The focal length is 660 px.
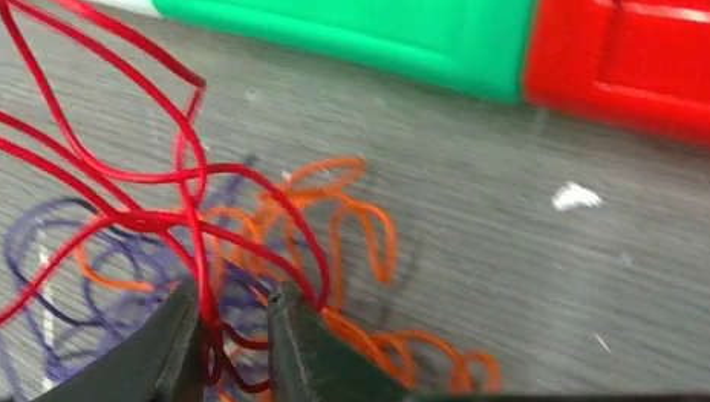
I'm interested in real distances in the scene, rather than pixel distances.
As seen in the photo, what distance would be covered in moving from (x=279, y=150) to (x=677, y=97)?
0.111 m

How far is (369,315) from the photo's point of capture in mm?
186

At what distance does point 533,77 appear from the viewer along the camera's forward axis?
16.0cm

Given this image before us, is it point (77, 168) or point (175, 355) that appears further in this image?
point (77, 168)

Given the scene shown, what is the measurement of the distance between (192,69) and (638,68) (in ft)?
0.487

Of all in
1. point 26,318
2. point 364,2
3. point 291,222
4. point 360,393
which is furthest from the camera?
point 26,318

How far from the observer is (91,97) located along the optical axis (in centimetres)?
24.9

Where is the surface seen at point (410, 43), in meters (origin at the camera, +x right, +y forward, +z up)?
(0.013, 0.174, 0.040)

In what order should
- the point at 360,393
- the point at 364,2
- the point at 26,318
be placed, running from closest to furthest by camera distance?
the point at 360,393 → the point at 364,2 → the point at 26,318

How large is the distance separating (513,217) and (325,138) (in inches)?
2.44

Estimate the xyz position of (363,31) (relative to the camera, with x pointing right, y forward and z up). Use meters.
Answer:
(0.002, 0.179, 0.045)

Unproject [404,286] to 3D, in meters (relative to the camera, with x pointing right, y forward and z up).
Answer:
(0.013, 0.186, -0.024)

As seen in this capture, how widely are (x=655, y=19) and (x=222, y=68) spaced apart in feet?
0.456

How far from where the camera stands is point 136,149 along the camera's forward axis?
23.2cm

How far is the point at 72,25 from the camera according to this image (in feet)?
0.875

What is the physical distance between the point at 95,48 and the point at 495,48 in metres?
0.155

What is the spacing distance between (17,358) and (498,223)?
0.167 m

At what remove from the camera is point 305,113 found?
0.215 meters

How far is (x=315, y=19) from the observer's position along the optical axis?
0.185 metres

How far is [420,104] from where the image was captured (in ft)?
0.670

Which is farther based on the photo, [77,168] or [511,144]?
[77,168]

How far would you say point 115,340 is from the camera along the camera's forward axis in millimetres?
208

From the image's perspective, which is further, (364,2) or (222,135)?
(222,135)
